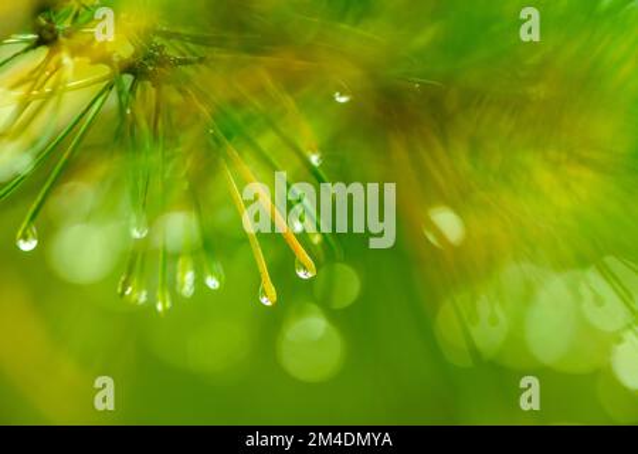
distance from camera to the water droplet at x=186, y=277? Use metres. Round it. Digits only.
0.15
